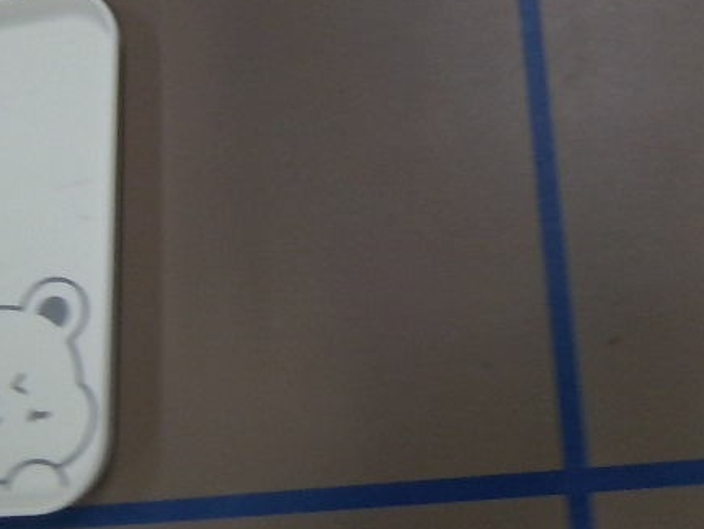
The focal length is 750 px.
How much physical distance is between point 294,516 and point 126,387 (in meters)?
0.102

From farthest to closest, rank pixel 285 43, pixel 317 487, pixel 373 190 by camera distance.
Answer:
1. pixel 285 43
2. pixel 373 190
3. pixel 317 487

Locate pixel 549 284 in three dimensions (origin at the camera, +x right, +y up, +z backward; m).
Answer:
(0.088, -0.009, -0.334)

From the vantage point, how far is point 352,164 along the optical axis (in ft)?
1.204

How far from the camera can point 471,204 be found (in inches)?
13.76

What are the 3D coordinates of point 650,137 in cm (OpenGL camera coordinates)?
(13.6, 5.8, -33.7)

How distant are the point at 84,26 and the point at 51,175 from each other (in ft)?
0.275

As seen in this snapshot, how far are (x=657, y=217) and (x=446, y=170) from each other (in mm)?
97

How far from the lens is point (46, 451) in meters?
0.364

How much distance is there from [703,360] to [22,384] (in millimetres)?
316

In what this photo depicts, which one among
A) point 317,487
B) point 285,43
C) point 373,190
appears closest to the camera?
point 317,487

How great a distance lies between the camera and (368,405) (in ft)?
1.116

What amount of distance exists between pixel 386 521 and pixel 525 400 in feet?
0.263

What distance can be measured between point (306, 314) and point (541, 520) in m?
0.138

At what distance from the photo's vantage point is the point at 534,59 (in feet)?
1.173

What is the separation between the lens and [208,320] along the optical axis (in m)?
0.365

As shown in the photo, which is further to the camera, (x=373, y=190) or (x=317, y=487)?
(x=373, y=190)

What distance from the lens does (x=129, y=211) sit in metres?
0.386

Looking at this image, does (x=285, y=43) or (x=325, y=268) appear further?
(x=285, y=43)

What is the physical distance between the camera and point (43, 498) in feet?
1.170

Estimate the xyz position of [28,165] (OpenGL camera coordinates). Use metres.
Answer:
(-0.168, 0.051, -0.403)

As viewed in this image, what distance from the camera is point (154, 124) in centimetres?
39.5
